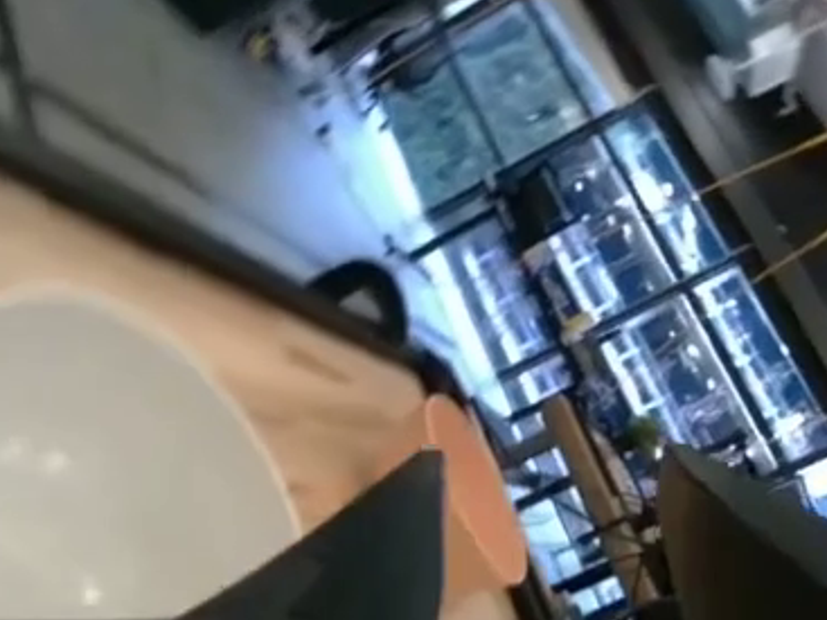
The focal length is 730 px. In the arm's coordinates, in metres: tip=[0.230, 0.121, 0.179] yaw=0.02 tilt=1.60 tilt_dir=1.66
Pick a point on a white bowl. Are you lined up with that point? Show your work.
White bowl: at (48, 490)
Where the gripper would land if it went straight down: left of the image
Gap right in the image ≈ -0.013 m, ignoring height (the point only appears right of the landing spot because of the viewpoint)
Gap up in the image ≈ 0.141 m
Image right, in the arm's axes = (cos(yaw), sin(yaw)) = (cos(0.02), sin(0.02)) = (1.000, 0.020)
Image up, in the arm's axes = (-sin(yaw), cos(yaw)) = (-0.020, 1.000)
Move = gap right × image right + gap up × image up = -0.013 × (1.000, 0.020) + 0.141 × (-0.020, 1.000) = (-0.016, 0.141) m
Target = tip + move = (0.230, 0.121) + (-0.016, 0.141) = (0.214, 0.262) m
Length of the move = √((-0.016)² + 0.141²) = 0.142 m
Lined up (within 0.02 m)? 0.142 ≥ 0.02, so no
